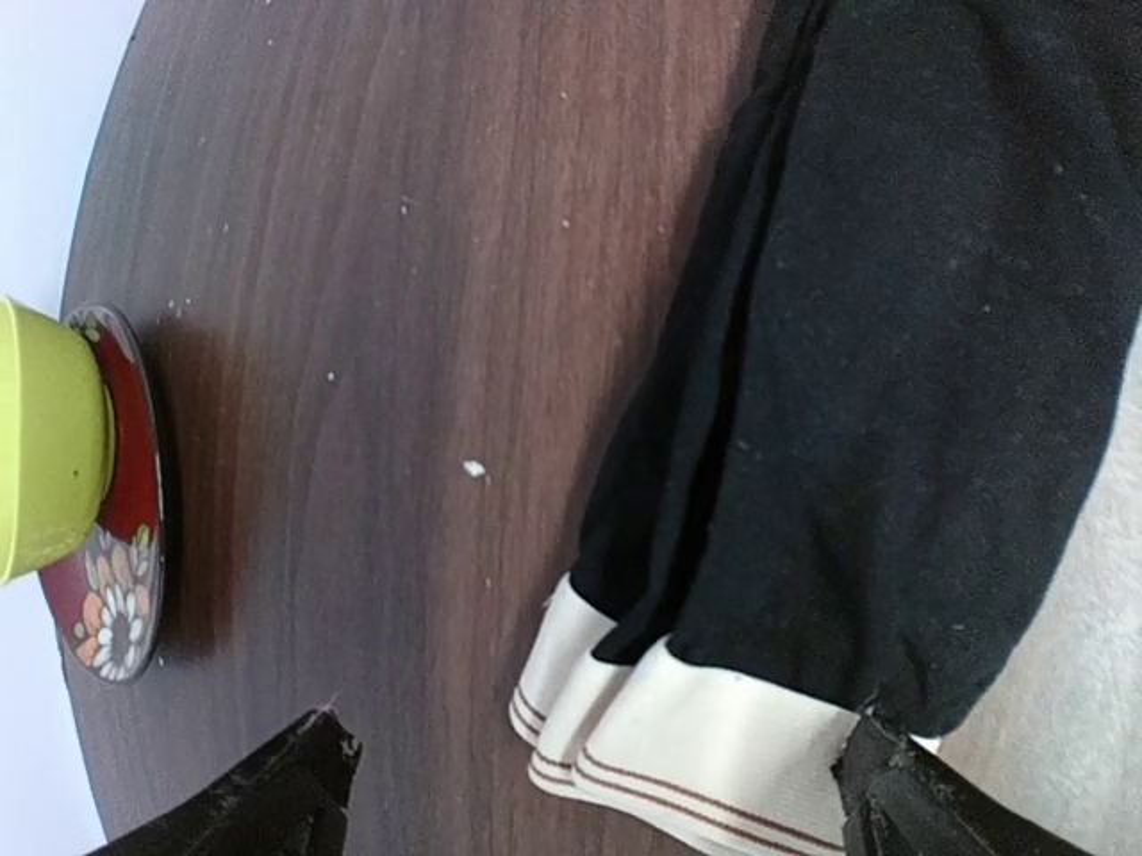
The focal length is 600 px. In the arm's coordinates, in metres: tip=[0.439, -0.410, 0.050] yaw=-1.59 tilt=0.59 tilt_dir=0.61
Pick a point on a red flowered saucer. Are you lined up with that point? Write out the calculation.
Red flowered saucer: pixel (116, 569)
Going straight down, the gripper lands at: (612, 736)
Gap right in the picture ≈ -0.219 m
Gap up in the picture ≈ 0.006 m
Picture right, in the arm's axes = (cos(yaw), sin(yaw)) = (cos(-1.59), sin(-1.59)) = (-0.019, -1.000)
Picture up, in the arm's axes = (-sin(yaw), cos(yaw)) = (1.000, -0.019)
Move = gap right * picture right + gap up * picture up = -0.219 * (-0.019, -1.000) + 0.006 * (1.000, -0.019) = (0.010, 0.219) m
New position = tip + move = (0.439, -0.410) + (0.010, 0.219) = (0.449, -0.191) m
Distance to move = sqrt(0.010^2 + 0.219^2) = 0.219 m
Lined up (within 0.02 m)? 0.219 >= 0.02, so no
